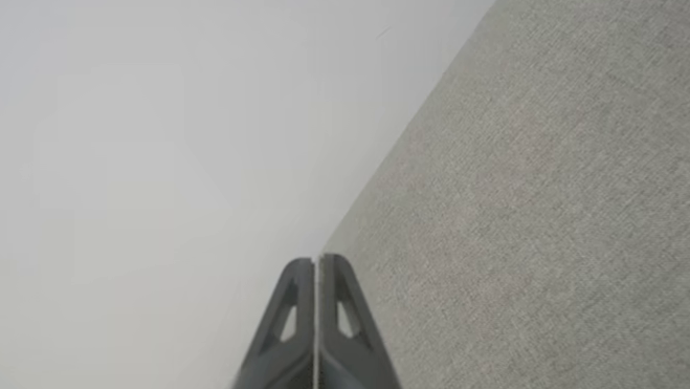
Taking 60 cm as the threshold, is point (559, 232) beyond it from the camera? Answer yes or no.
no

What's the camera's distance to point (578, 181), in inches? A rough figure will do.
The camera is 9 in from point (578, 181).

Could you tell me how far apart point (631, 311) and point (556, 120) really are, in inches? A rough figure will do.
Around 4 in, point to point.

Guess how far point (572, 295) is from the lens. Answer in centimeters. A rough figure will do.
Roughly 21 cm from the viewpoint.

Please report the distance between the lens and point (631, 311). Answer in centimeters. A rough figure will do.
Somewhere near 19 cm.

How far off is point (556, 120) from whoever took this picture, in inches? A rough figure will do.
Close to 10 in.

